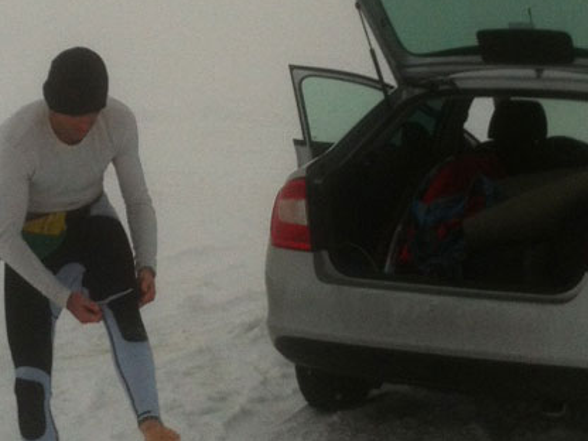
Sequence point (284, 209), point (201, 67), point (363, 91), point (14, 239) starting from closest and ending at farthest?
point (14, 239) < point (284, 209) < point (363, 91) < point (201, 67)

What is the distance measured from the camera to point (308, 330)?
5.34m

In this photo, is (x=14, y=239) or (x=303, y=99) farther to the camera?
(x=303, y=99)

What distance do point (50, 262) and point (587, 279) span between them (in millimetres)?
1955

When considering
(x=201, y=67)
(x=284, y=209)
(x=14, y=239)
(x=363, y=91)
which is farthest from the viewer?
(x=201, y=67)

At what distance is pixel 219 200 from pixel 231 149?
547 centimetres

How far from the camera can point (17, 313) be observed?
4.79 metres

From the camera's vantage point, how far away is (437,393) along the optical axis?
6.64 meters

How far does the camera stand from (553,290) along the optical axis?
5.02m

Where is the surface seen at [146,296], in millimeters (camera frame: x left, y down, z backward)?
(552, 283, -5021)

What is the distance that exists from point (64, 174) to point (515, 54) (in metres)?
2.14

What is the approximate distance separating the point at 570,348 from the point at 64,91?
2024 mm

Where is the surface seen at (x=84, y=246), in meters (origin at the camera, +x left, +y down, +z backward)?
(0.77, 0.10, -4.94)

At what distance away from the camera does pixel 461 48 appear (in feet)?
19.8

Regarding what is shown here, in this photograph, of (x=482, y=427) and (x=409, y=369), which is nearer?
(x=409, y=369)

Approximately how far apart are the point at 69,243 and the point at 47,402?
586 mm

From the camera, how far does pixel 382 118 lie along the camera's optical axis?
5884 mm

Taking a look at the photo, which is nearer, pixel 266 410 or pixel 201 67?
pixel 266 410

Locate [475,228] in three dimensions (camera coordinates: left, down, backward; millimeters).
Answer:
(-754, 32, -5665)

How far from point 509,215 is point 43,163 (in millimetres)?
2001

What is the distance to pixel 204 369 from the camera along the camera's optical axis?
23.2 feet

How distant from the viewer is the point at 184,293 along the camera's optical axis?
9.22 metres

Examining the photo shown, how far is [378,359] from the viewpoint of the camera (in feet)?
17.1
